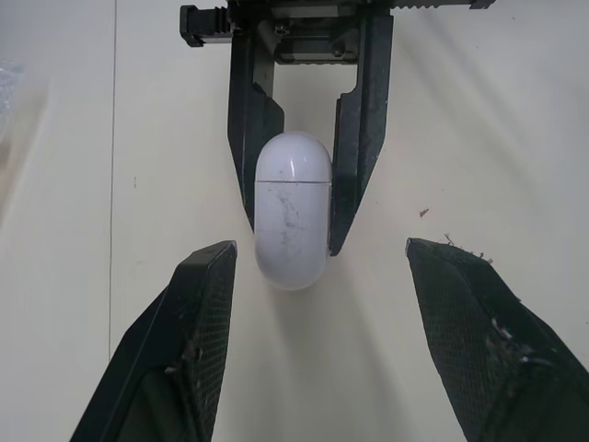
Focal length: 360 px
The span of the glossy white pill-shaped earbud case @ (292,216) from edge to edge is 2 centimeters.
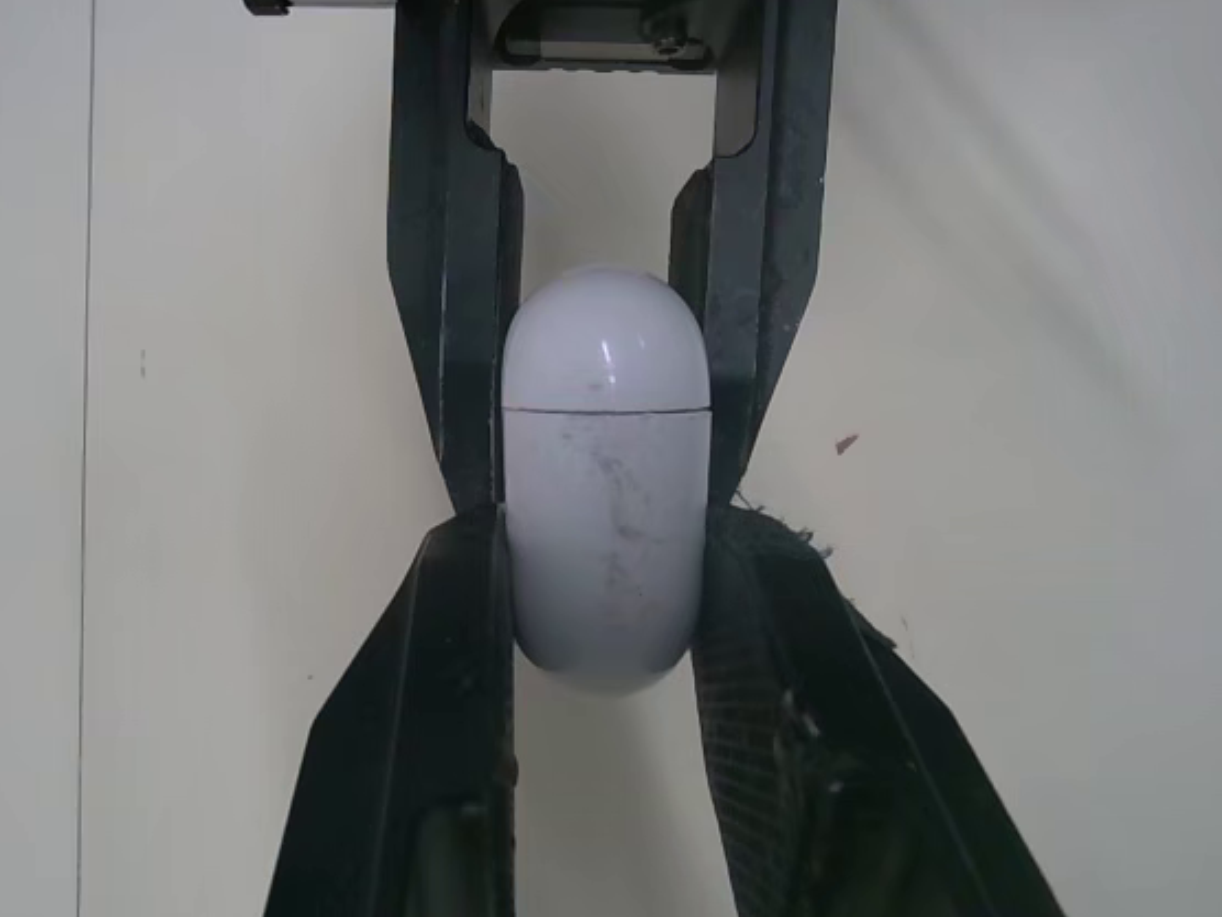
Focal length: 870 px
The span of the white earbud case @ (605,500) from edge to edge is 2 centimeters.
